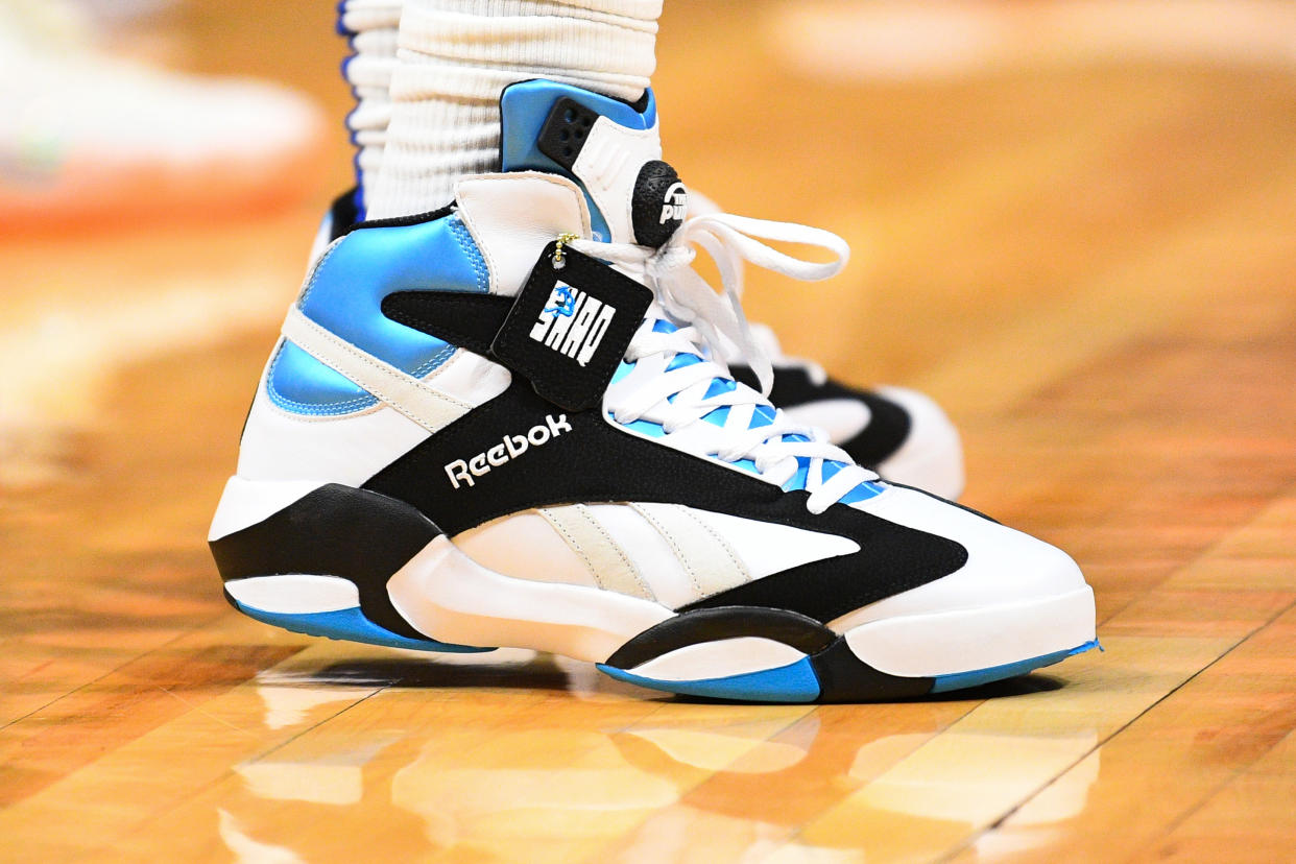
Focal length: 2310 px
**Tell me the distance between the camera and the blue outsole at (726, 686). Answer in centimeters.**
83.7 cm.

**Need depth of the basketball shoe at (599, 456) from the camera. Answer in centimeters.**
85.2 cm.

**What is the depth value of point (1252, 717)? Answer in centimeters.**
80.1 cm.

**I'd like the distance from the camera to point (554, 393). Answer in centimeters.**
84.8 cm.

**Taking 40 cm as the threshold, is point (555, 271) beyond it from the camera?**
Yes.

